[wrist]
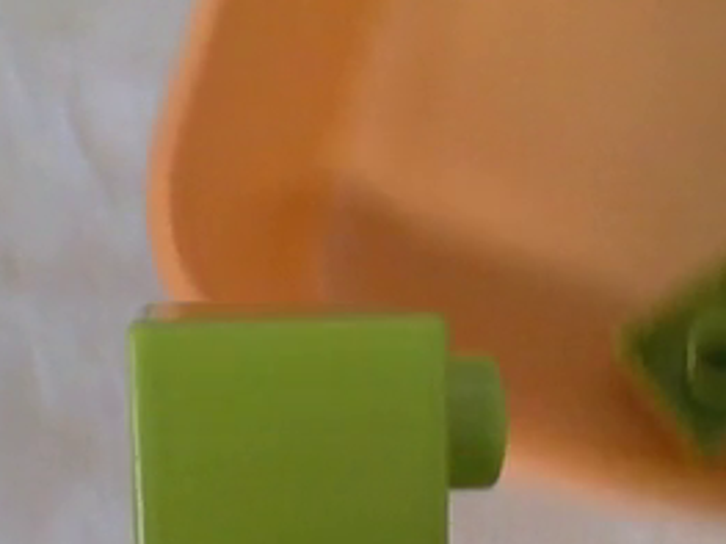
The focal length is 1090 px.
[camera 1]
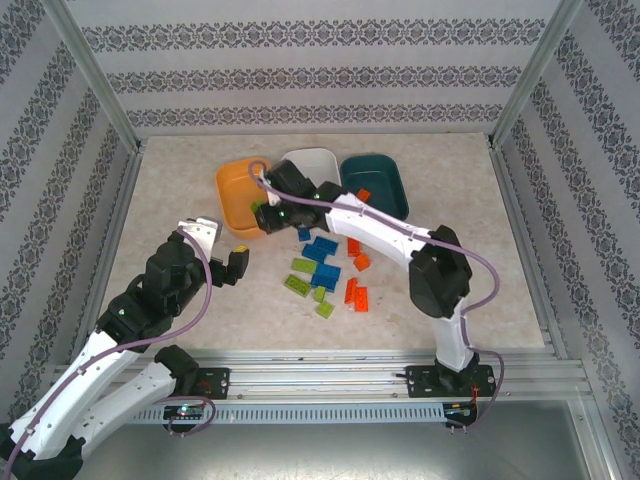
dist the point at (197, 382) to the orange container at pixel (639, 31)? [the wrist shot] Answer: 8.8 in
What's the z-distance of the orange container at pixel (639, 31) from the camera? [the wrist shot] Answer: 10.4 in
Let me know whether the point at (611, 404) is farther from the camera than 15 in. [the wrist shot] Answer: No
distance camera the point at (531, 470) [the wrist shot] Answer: 7.1 in
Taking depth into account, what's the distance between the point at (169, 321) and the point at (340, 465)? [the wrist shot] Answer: 0.5 in
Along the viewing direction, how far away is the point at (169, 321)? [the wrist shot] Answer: 2.5 in
